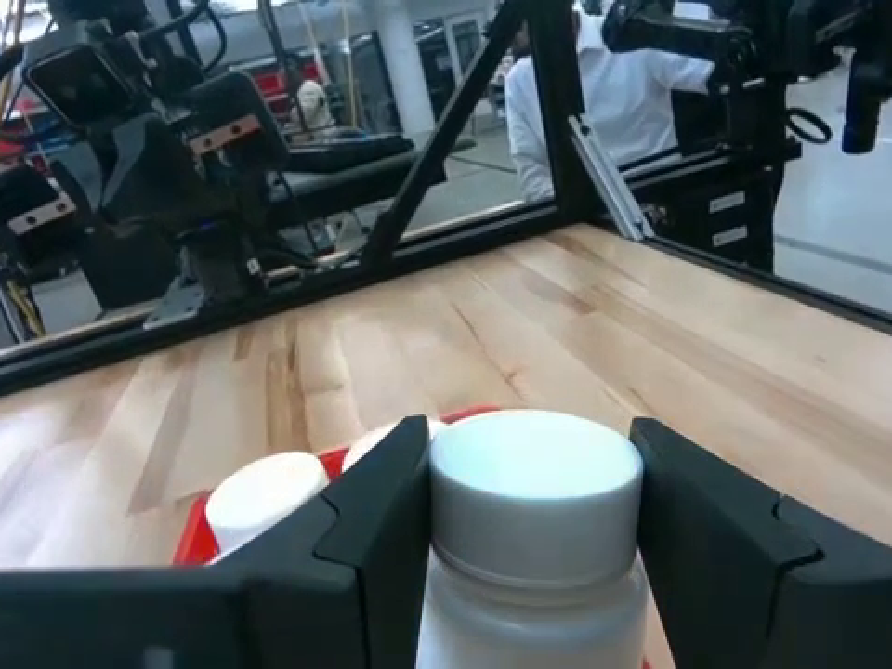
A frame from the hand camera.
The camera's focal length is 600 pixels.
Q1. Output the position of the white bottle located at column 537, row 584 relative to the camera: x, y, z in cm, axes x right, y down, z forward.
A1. (0.9, 3.4, 8.4)

